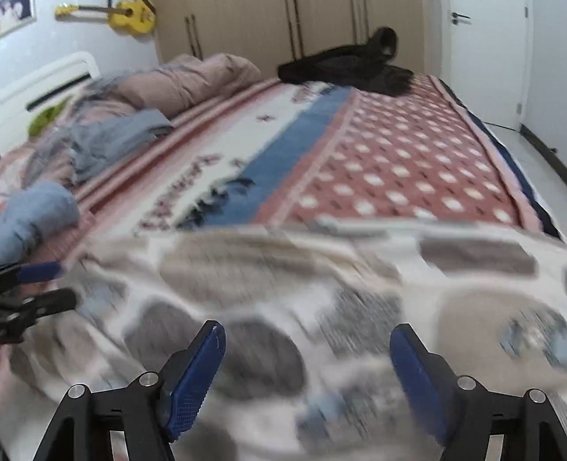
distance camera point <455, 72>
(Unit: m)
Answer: 1.712 metres
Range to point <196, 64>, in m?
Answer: 0.889 metres
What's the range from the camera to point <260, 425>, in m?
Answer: 0.112 metres
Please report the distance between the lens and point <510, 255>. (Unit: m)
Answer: 0.166 metres
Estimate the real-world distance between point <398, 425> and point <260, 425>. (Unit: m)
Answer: 0.071 metres
